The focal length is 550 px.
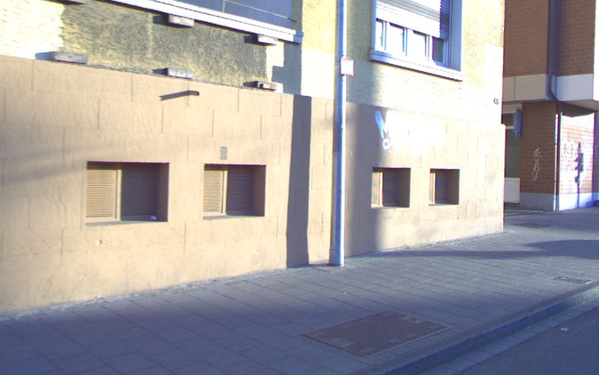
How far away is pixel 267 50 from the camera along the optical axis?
6.76 meters

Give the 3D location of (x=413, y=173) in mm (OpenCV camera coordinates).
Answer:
(1789, -222, 9200)

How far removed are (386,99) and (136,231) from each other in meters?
4.66

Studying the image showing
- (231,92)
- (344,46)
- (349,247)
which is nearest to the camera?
(231,92)

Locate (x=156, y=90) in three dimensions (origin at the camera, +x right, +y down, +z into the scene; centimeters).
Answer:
(-148, -97, 554)

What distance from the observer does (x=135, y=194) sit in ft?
18.6

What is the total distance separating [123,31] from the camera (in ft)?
17.3

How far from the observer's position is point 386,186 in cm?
903

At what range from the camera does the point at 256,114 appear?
660 cm

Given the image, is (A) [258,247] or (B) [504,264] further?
(B) [504,264]

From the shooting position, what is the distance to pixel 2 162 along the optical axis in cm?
444

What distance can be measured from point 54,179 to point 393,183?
5.71 m

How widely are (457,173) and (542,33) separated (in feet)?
30.5

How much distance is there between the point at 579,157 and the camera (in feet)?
63.4

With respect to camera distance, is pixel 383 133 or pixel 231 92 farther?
pixel 383 133

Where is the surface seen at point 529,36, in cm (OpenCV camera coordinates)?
(690, -444, 1772)

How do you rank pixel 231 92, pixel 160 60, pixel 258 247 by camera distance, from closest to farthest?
pixel 160 60 → pixel 231 92 → pixel 258 247

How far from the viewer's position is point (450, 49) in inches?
407

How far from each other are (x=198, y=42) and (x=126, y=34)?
905mm

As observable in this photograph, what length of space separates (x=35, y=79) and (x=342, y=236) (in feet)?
14.0

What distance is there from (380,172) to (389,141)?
531 mm

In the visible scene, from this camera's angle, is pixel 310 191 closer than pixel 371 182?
Yes

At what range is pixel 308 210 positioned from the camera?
735cm
